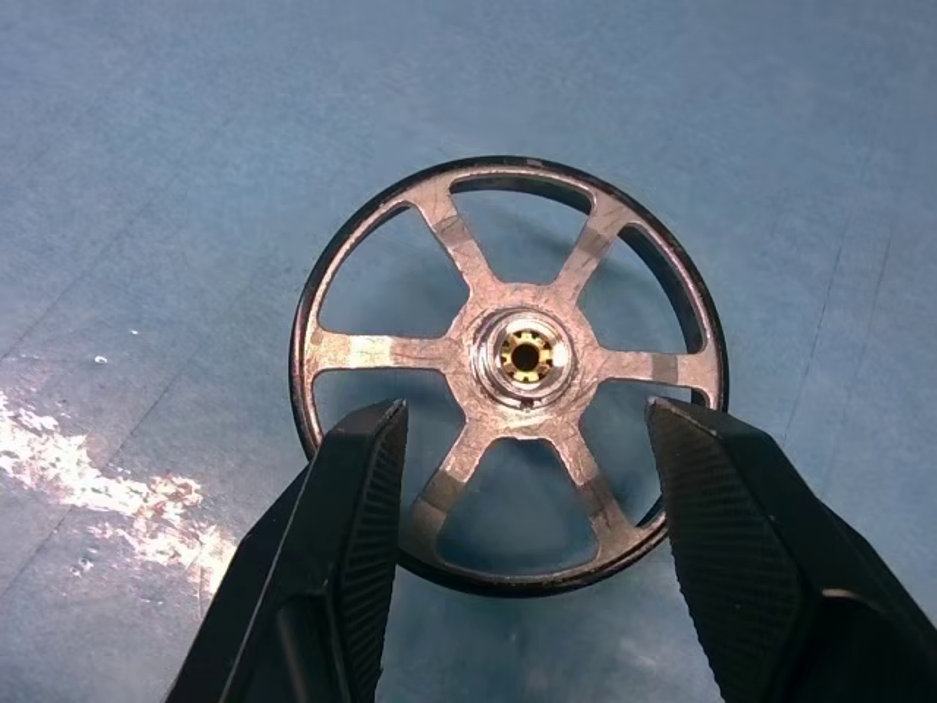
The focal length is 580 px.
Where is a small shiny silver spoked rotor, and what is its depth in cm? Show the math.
Pixel: (521, 359)
Opposite edges: (408, 569), (595, 178)
Size in pixels = sqrt((595 - 408)^2 + (569 - 178)^2) = 433 px
Real size ≈ 8.4 cm
Distance from the camera = focal length * real size / size in pixels = 580 * 8.4 / 433 = 11.3 cm
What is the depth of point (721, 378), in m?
0.111
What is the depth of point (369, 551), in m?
0.072
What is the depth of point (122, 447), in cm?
13.6
